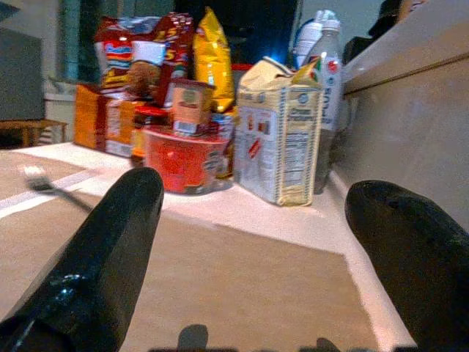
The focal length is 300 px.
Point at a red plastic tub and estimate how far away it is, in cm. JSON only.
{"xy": [186, 161], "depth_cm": 39.6}
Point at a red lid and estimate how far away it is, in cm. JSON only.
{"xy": [145, 110], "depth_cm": 48.8}
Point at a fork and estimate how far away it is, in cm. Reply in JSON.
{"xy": [37, 180], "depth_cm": 36.9}
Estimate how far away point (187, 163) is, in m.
0.397
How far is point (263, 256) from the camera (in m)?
0.278
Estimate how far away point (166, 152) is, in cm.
39.2
